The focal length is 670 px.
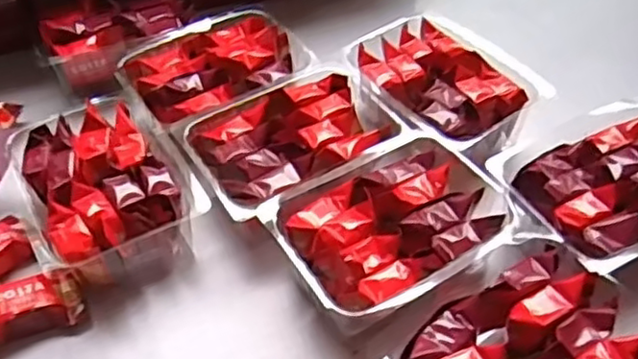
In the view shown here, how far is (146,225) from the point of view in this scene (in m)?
0.37

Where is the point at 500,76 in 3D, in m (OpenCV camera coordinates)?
(0.117, -0.066, 0.431)

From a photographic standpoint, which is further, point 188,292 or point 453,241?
point 188,292

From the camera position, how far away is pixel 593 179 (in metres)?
0.37

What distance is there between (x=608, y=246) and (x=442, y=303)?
0.312 feet

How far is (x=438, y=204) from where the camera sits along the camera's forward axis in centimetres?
36.1

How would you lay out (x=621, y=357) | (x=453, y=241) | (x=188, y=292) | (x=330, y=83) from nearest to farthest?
(x=621, y=357), (x=453, y=241), (x=188, y=292), (x=330, y=83)

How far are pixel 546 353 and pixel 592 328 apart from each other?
2.5 centimetres

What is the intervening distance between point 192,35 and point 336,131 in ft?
0.44

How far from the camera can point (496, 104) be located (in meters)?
0.41

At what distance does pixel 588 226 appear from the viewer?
0.35m

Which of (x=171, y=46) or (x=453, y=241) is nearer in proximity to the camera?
(x=453, y=241)

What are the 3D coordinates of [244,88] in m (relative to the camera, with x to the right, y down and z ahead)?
(-0.047, -0.058, 0.426)

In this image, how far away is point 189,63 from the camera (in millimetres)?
438

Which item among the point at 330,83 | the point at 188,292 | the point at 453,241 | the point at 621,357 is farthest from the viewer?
the point at 330,83

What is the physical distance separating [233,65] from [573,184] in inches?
8.62

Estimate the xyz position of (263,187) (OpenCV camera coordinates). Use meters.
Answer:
(-0.031, 0.005, 0.374)

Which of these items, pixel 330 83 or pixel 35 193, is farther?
pixel 330 83

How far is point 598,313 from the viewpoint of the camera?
1.017 ft

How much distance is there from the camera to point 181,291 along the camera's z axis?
38.2 centimetres

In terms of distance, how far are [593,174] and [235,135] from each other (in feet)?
0.67

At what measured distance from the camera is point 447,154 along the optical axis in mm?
385

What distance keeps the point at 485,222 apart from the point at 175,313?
17.6 centimetres
